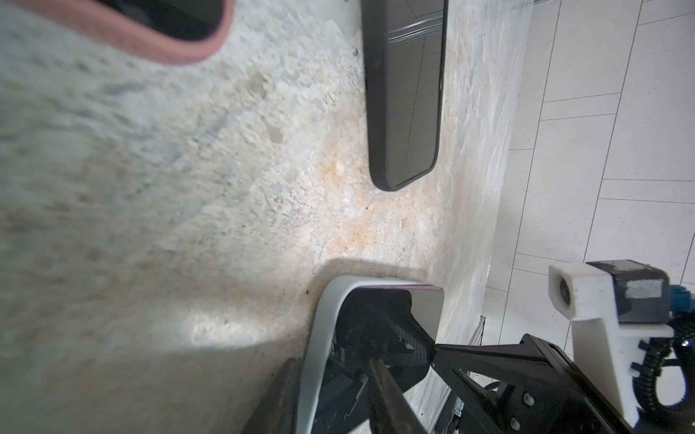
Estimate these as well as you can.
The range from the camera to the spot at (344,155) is ten centimetres.
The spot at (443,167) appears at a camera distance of twenty-one centimetres.
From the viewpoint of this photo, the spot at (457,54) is twenty centimetres away.
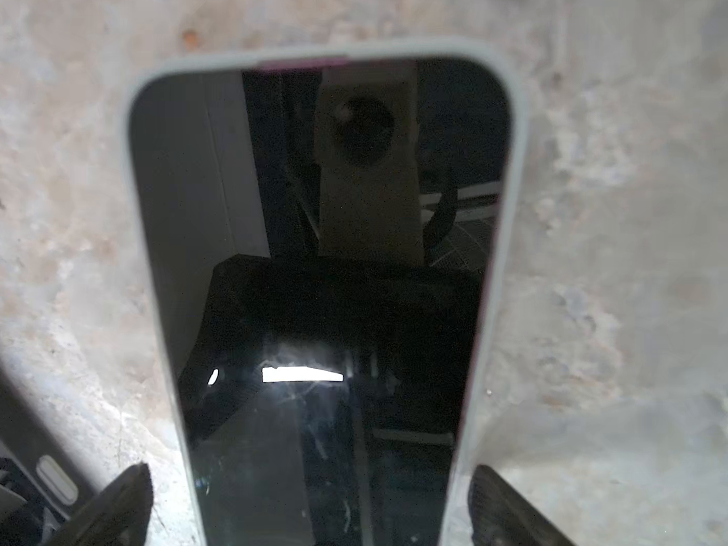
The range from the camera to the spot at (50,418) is ten centimetres.
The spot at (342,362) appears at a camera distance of eight centimetres.
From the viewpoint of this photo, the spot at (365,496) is ten centimetres away.
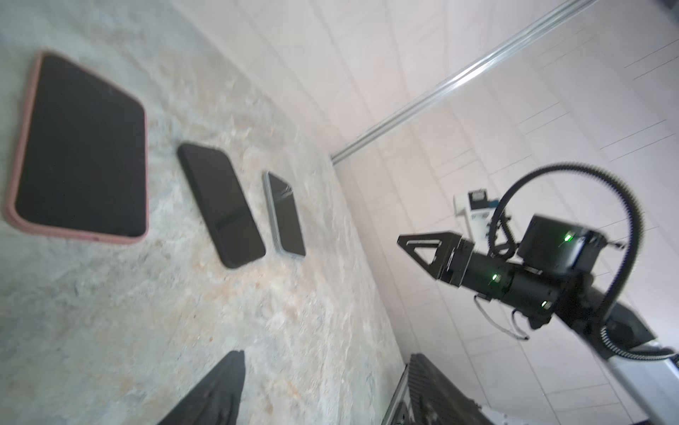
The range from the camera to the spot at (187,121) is thirty-two centimetres.
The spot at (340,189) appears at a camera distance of eighty-seven centimetres.
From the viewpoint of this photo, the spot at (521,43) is seventy-two centimetres away.
